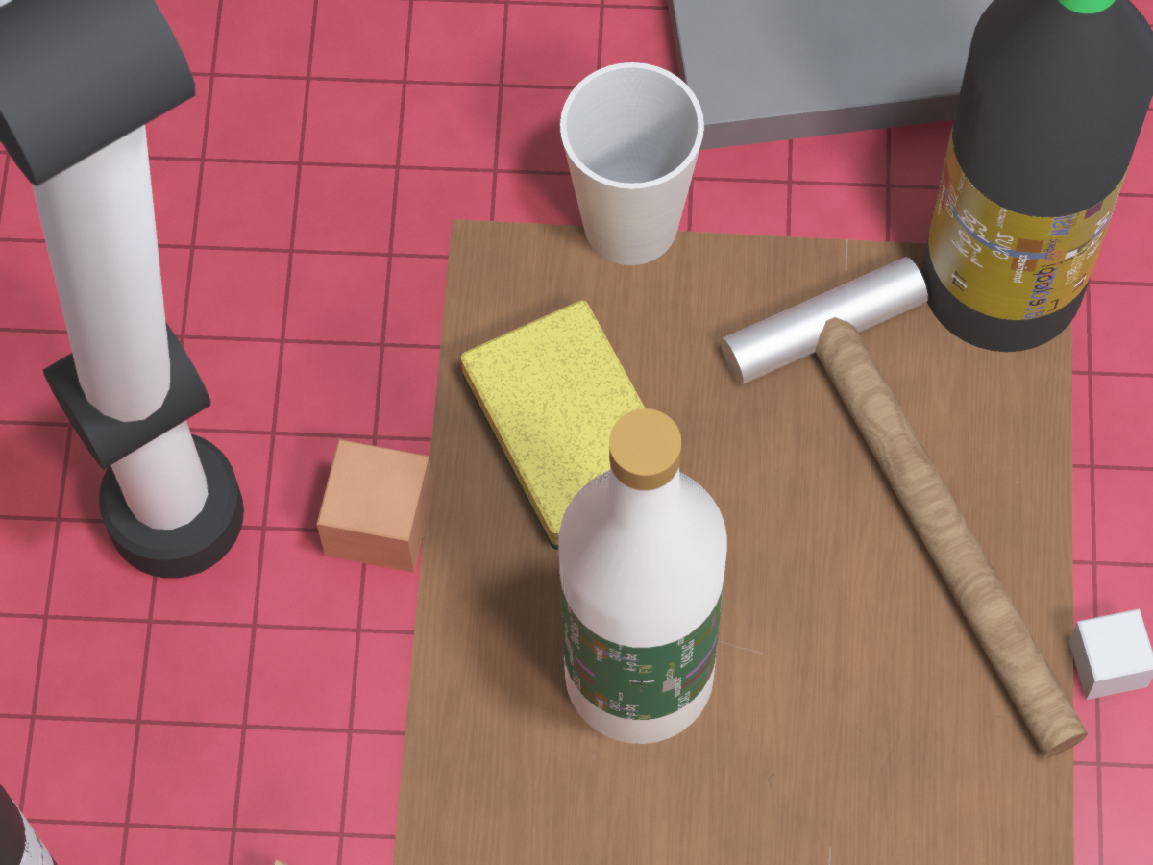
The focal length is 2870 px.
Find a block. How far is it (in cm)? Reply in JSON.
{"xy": [376, 506], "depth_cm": 145.0}
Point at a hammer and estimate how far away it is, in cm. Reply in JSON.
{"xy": [912, 474], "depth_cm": 147.7}
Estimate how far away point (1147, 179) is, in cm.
157.2
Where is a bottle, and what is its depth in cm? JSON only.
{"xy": [641, 587], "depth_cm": 126.3}
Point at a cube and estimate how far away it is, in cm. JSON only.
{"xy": [1112, 654], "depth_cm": 143.0}
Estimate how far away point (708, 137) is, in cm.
157.0
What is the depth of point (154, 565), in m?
1.468
